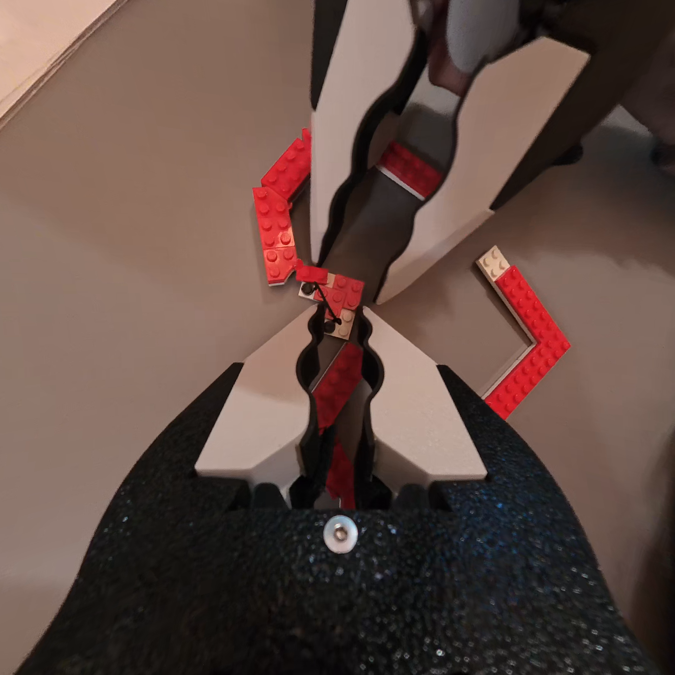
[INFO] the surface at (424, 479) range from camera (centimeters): 6.3
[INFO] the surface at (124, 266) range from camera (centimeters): 13.7
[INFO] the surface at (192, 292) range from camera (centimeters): 14.3
